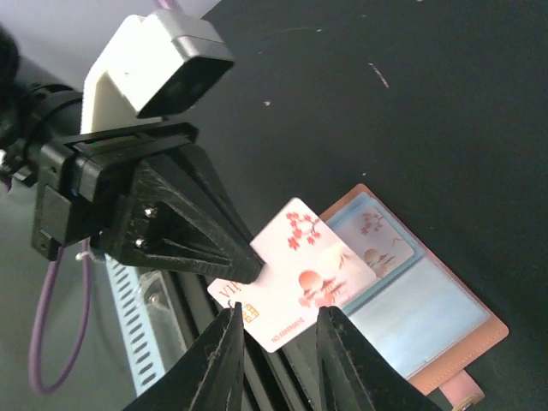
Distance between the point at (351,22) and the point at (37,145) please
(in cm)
35.7 cm.
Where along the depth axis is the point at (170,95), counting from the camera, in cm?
14.9 cm.
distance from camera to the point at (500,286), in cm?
23.7 cm.
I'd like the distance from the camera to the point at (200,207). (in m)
0.164 m.
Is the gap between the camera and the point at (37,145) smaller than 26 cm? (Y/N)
Y.
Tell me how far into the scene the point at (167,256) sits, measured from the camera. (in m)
0.179 m.
